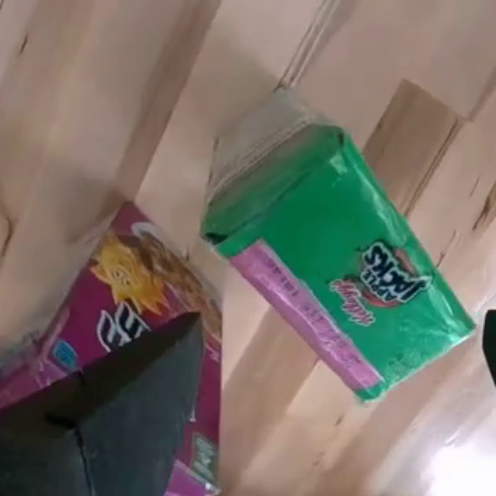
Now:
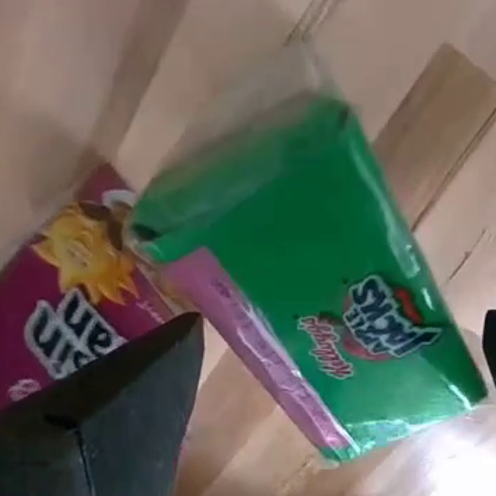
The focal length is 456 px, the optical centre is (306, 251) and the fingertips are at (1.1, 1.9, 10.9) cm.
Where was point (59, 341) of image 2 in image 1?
[120, 341]
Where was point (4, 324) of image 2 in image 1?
[83, 327]
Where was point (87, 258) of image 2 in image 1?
[129, 278]
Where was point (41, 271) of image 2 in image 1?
[100, 287]
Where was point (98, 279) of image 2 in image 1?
[139, 294]
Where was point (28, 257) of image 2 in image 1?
[88, 276]
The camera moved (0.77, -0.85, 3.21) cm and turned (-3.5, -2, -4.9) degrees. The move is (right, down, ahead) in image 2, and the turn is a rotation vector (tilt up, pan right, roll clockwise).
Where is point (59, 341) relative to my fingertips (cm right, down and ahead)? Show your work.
Same point in image 1: (120, 341)
Lens distortion: small
Corrected for the turn = (120, 341) rotated by (3.5, 2, 4.9) degrees = (134, 296)
Shift in x = 134 - 59 = 75 px
Pixels from centre = 134 - 306 = -172 px
Depth = (focal length * move right - pixels from centre * move ahead) / shift = (456 * 0.77 - (-172) * 3.21) / 75 = (351.12 - (-552.12)) / 75 = 903.24 / 75 = 12.0 cm
Right of the camera = (x - centre x) * depth / focal length = (59 - 306) * 12.0 / 456 = -6.5 cm
Down from the camera = (y - centre y) * depth / focal length = (341 - 251) * 12.0 / 456 = 2.4 cm
From the fingertips = (right, down, depth) - fingertips = (-6.5, 2.4, 12.0) - (1.1, 1.9, 10.9) = (-7.6, 0.5, 1.1) cm
Between the fingers? no
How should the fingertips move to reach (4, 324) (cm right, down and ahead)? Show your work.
Same point in image 1: (83, 327)
Lens distortion: small
Corrected for the turn = (83, 327) rotated by (3.5, 2, 4.9) degrees = (100, 280)
Shift in x = 100 - 4 = 96 px
Pixels from centre = 100 - 306 = -206 px
Depth = (focal length * move right - pixels from centre * move ahead) / shift = (456 * 0.77 - (-206) * 3.21) / 96 = (351.12 - (-661.26)) / 96 = 1012.38 / 96 = 10.5 cm
Right of the camera = (x - centre x) * depth / focal length = (4 - 306) * 10.5 / 456 = -7.0 cm
Down from the camera = (y - centre y) * depth / focal length = (324 - 251) * 10.5 / 456 = 1.7 cm
From the fingertips = (right, down, depth) - fingertips = (-7.0, 1.7, 10.5) - (1.1, 1.9, 10.9) = (-8.1, -0.2, -0.4) cm
Between the fingers? no
